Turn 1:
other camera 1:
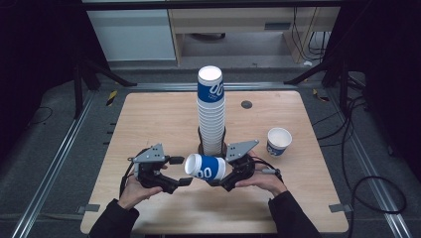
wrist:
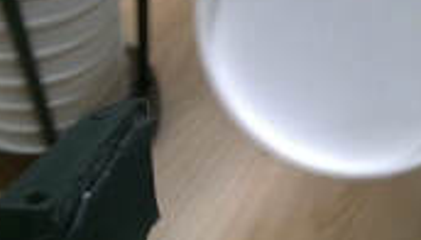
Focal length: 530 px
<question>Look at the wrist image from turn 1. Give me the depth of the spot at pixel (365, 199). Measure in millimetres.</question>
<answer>264 millimeters.</answer>
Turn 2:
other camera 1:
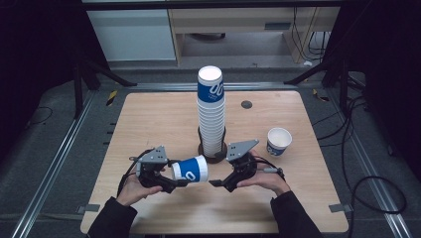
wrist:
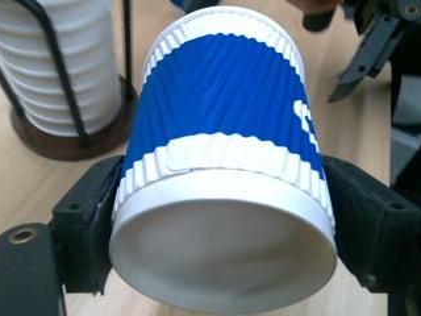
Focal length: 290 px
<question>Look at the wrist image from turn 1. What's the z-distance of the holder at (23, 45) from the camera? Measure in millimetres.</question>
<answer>195 millimeters.</answer>
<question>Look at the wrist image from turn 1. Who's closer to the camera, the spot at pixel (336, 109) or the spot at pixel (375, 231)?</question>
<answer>The spot at pixel (336, 109).</answer>
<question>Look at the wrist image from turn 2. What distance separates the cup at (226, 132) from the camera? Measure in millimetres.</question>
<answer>65 millimeters.</answer>
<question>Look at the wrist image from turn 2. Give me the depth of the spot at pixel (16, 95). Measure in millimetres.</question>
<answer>209 millimeters.</answer>
